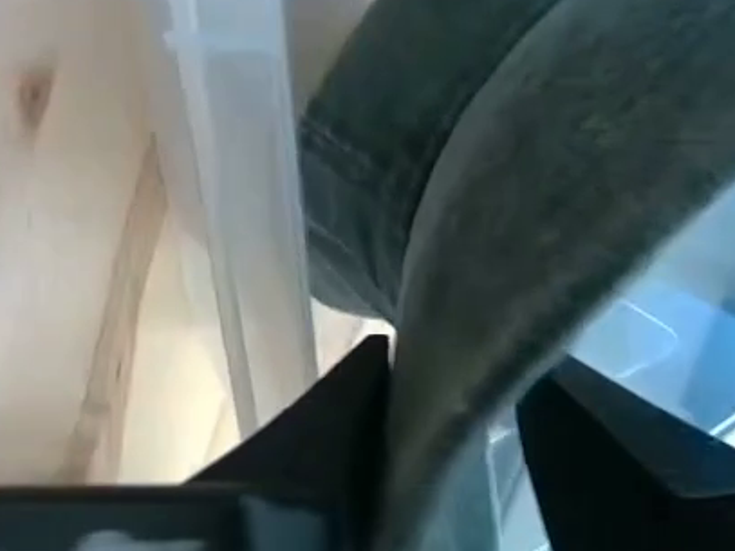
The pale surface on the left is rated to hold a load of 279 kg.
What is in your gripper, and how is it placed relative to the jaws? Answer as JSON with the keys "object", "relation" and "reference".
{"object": "dark grey-green fabric item", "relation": "between", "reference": "gripper jaws"}
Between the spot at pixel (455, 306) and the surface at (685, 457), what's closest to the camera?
the surface at (685, 457)
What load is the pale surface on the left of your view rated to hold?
It is rated to hold 279 kg.
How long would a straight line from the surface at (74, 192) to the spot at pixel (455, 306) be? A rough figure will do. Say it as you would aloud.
six inches
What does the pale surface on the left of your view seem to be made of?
It seems to be made of light-coloured wood with visible grain and a knot.
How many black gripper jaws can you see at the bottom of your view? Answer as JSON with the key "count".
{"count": 2}
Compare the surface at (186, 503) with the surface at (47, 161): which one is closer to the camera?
the surface at (186, 503)
